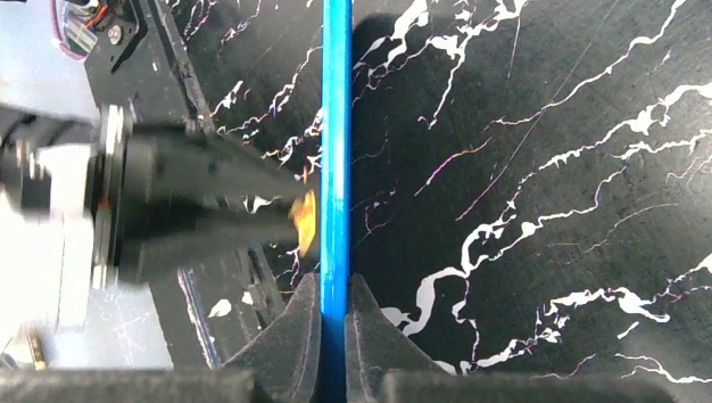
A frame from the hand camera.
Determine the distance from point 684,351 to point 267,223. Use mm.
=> Somewhere around 204 mm.
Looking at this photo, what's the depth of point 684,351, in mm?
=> It's roughly 210 mm from the lens.
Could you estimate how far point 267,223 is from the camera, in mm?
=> Approximately 270 mm.
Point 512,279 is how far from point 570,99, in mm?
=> 93 mm or so.
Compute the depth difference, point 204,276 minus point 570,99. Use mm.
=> About 165 mm further away.
